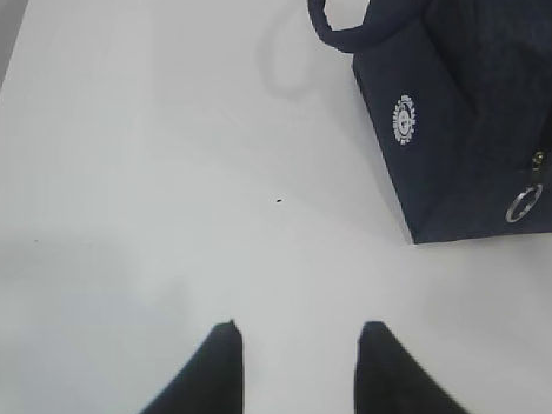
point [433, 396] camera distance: 8.7 centimetres
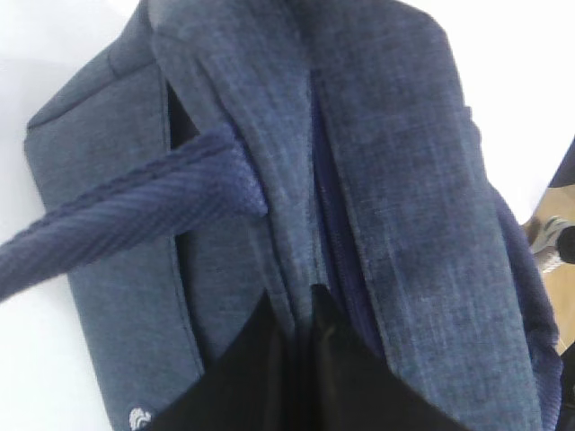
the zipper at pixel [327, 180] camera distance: 11.5 centimetres
